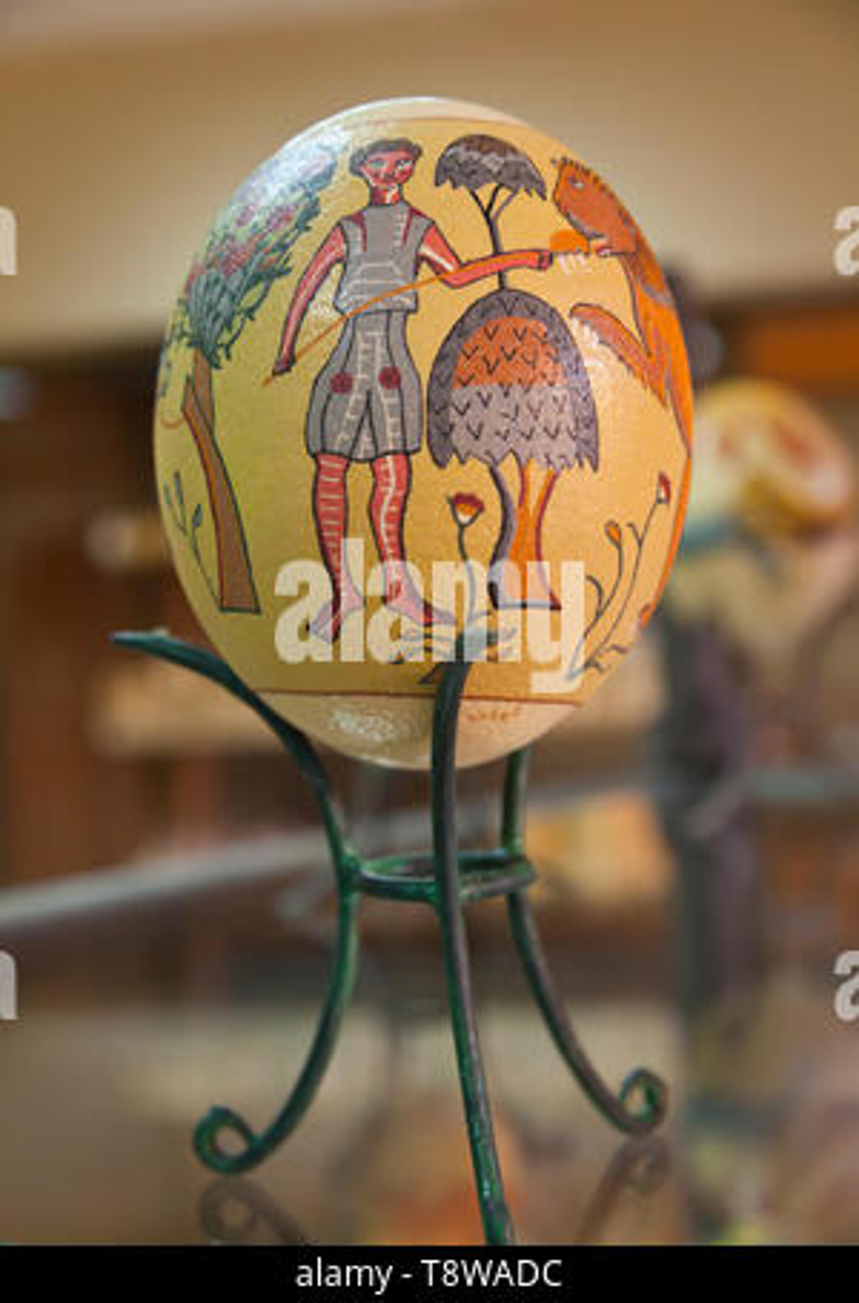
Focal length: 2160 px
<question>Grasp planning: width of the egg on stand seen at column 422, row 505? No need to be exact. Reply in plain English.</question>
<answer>Close to 11 cm.</answer>
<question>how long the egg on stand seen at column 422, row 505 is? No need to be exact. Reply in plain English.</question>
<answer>I make the egg on stand seen at column 422, row 505 about 24 cm.</answer>
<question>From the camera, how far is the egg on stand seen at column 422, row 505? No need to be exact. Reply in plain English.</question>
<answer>44 cm from the camera.</answer>
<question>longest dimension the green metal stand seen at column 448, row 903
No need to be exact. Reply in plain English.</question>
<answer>I make the green metal stand seen at column 448, row 903 about 16 cm.</answer>
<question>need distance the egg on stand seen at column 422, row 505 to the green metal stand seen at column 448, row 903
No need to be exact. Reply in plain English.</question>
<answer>Best guess: 9 cm.</answer>
